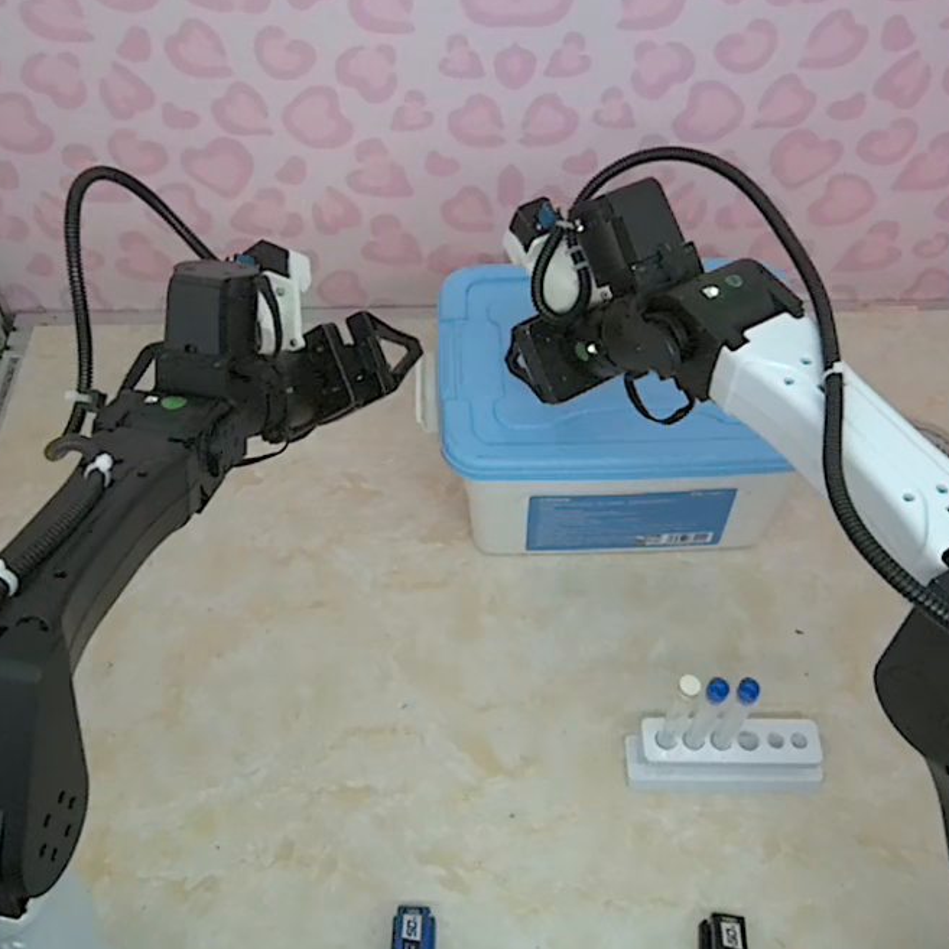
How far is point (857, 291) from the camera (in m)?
1.255
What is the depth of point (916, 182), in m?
1.136
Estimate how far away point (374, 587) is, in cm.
101.1
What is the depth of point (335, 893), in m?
0.836
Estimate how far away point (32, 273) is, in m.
1.223
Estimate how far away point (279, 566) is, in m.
1.032
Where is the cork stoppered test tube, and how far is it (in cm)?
(689, 686), 76.9 cm
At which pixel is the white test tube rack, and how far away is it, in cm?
(769, 753), 85.8 cm
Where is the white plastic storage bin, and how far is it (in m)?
(701, 513), 0.956 m
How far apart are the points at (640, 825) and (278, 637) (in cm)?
35.4
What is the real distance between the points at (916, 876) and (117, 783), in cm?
64.3
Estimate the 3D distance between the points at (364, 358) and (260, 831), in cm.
39.3
